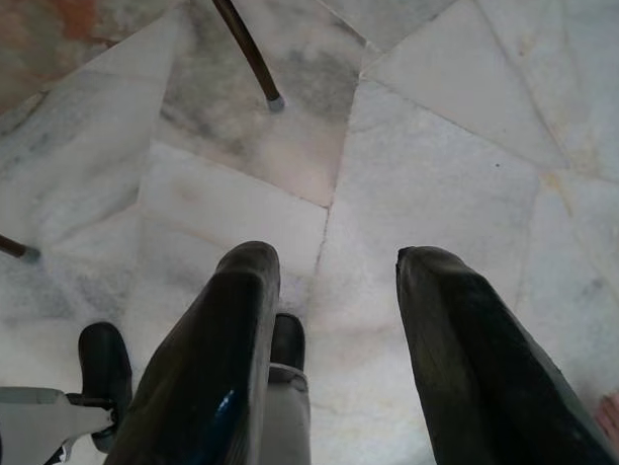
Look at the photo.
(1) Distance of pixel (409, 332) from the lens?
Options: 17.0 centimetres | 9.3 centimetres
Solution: 9.3 centimetres
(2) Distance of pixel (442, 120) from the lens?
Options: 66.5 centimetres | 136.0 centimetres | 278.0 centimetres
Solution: 66.5 centimetres
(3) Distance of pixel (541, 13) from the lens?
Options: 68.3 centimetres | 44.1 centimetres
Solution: 68.3 centimetres
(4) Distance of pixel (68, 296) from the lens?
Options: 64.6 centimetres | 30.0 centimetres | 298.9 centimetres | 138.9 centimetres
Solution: 64.6 centimetres
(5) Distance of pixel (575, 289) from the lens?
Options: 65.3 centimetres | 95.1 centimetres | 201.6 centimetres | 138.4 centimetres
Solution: 65.3 centimetres
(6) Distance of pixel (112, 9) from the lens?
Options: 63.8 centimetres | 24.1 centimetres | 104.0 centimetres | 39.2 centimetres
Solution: 39.2 centimetres
